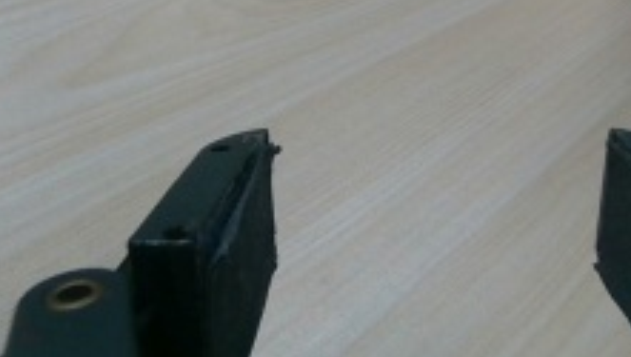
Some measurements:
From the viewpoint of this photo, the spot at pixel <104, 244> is 18.6 cm away.
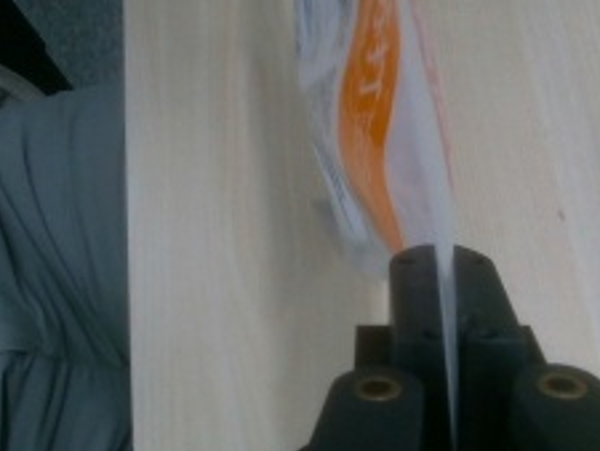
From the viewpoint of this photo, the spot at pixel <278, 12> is 29.2 cm away.
